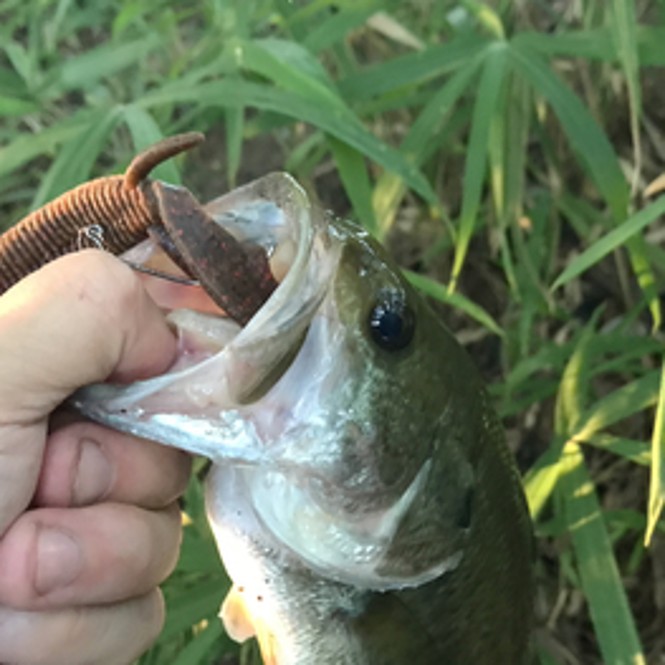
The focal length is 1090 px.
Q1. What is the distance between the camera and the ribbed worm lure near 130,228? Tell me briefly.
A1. About 282 millimeters.

